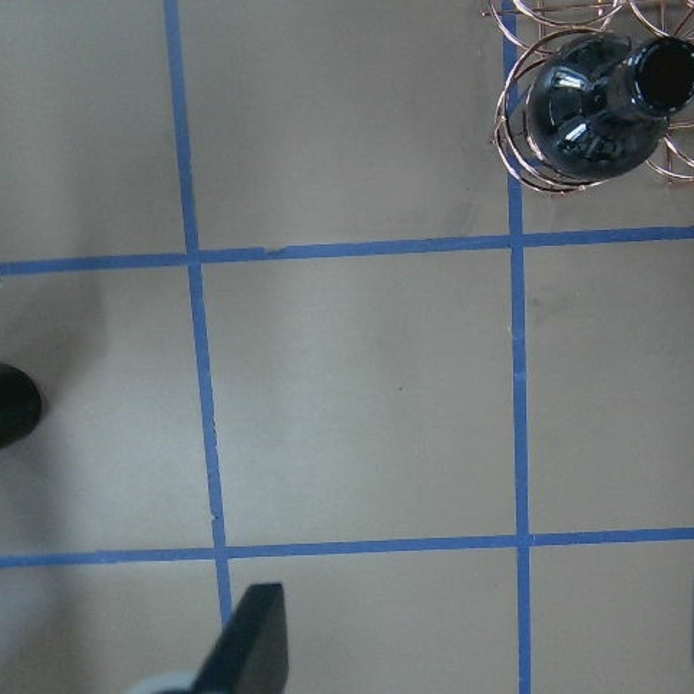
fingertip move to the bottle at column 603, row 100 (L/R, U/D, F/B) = right by 6 cm, up by 15 cm and forward by 14 cm
